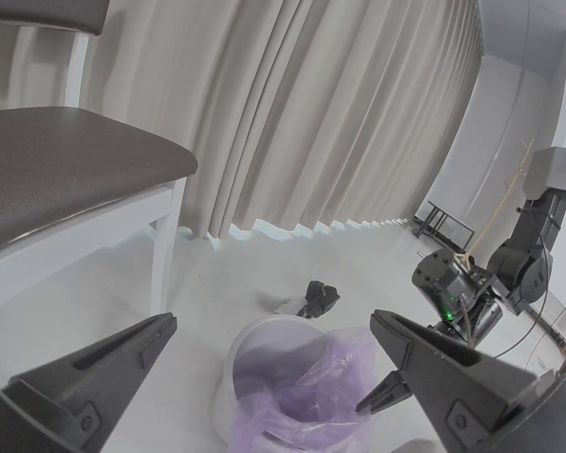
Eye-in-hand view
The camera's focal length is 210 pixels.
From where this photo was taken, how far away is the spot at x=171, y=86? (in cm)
approx. 46.6 centimeters
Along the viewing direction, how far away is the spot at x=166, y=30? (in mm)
approx. 357 millimeters
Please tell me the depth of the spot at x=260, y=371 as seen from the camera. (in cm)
approx. 44.1 centimeters
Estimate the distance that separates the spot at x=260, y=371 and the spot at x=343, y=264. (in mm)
approx. 794 millimeters
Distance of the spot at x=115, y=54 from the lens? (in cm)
approx. 33.2 centimeters
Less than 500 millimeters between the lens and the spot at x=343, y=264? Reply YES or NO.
NO
